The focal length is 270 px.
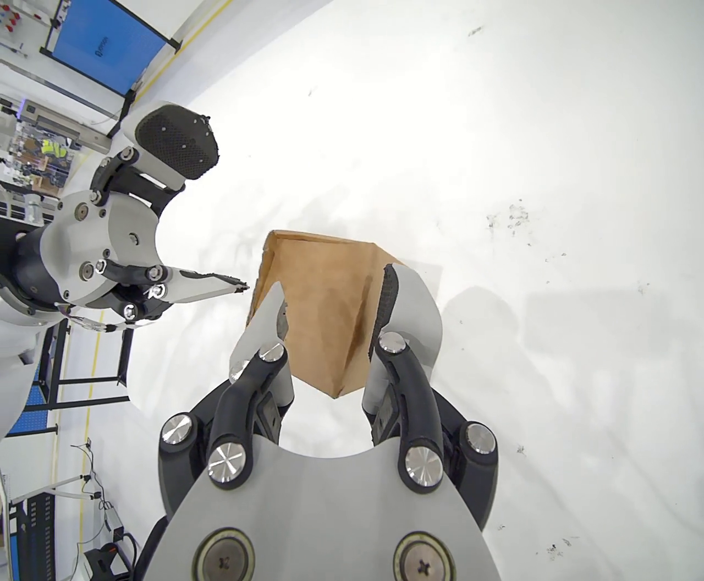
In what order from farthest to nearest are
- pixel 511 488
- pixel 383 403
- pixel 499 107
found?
pixel 499 107 → pixel 511 488 → pixel 383 403

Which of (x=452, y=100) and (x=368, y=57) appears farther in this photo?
(x=368, y=57)

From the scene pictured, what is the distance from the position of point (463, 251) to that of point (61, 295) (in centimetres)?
26.3

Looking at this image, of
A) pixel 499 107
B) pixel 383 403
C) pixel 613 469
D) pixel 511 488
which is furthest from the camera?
pixel 499 107

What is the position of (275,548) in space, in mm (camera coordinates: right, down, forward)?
(-12, 48, 46)

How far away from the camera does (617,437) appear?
0.403ft

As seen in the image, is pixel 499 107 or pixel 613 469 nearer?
pixel 613 469

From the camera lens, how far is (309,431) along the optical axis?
231 millimetres

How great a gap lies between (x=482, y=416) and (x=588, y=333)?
0.252 ft

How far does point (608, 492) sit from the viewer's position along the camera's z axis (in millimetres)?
120

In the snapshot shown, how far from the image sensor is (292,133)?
0.305 metres

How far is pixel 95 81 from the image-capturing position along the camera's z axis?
7.912 ft

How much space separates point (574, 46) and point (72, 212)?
34.7 cm

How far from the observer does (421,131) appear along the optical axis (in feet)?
0.694

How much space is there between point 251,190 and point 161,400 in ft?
1.105

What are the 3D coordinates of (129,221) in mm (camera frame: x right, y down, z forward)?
(-141, -42, 169)

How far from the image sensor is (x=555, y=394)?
0.464ft

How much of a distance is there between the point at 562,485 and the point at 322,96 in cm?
38.1

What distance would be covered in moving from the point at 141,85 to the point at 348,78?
3674mm

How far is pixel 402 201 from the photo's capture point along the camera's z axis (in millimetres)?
212

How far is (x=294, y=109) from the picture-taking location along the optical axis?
31.0cm

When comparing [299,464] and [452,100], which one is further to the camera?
[452,100]

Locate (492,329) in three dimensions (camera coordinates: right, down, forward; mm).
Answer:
(93, 28, 164)
